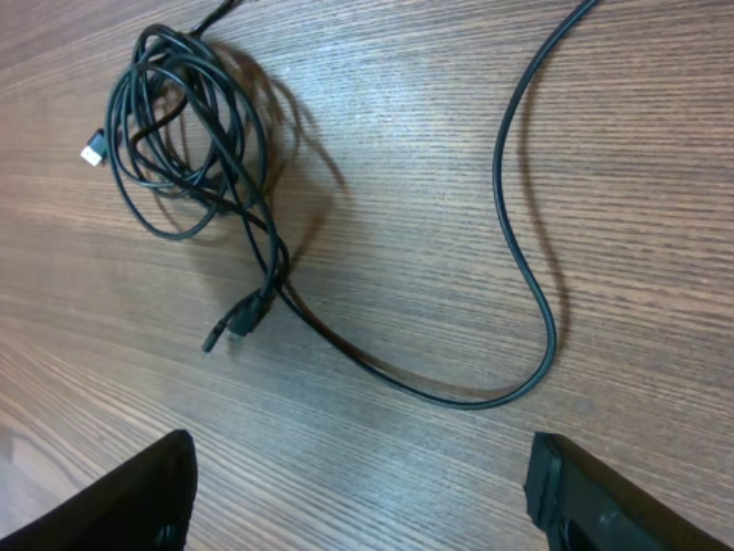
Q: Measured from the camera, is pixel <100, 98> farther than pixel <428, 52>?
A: Yes
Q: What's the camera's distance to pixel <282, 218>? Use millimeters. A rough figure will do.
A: 271 mm
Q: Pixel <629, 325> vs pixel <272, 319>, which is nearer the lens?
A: Pixel <629, 325>
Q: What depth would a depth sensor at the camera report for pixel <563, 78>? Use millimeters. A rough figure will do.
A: 185 mm
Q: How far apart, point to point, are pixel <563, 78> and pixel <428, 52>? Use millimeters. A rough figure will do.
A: 59 mm
